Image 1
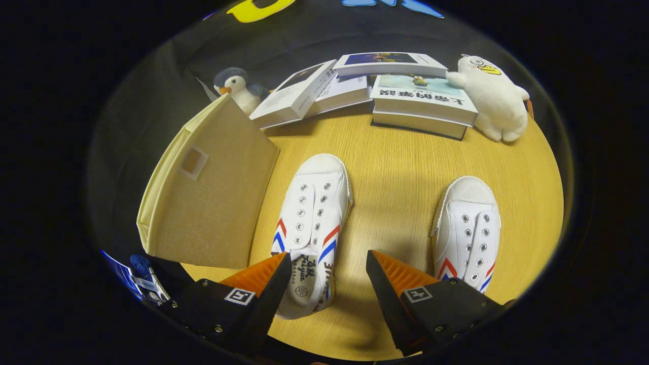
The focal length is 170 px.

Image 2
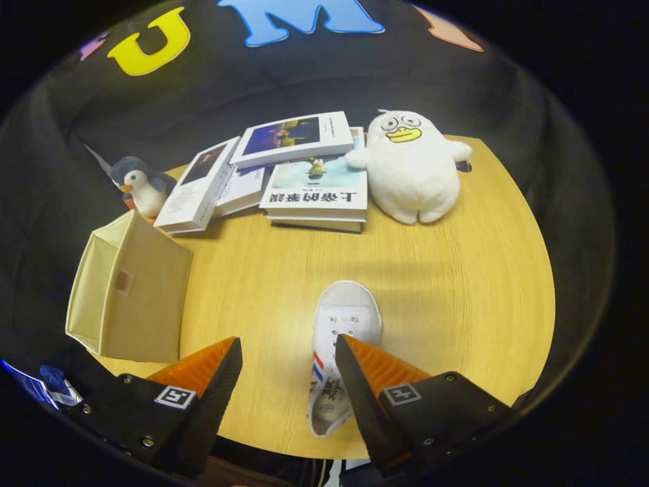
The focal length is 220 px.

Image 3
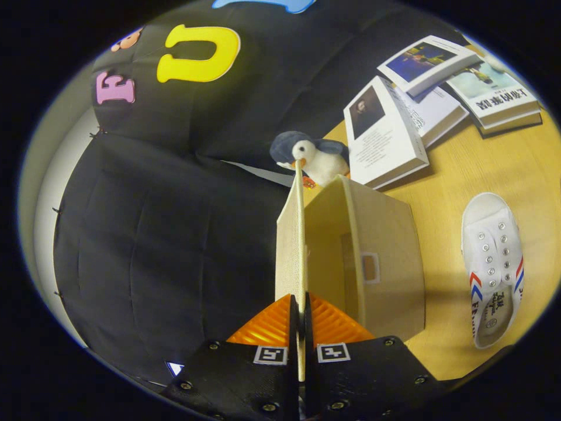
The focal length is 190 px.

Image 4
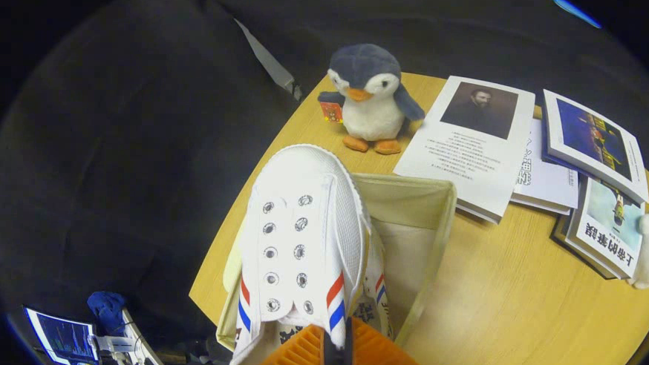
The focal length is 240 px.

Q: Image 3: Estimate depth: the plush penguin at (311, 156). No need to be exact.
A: approx. 16 inches
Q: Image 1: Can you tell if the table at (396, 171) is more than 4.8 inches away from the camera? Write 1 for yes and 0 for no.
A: 1
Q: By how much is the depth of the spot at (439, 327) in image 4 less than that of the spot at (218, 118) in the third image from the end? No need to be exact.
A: 10 inches
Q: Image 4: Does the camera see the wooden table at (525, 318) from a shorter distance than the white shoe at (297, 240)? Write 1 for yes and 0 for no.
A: 0
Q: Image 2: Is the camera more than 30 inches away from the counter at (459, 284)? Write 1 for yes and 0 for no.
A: 0
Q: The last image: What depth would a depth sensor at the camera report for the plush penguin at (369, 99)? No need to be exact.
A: approx. 13 inches
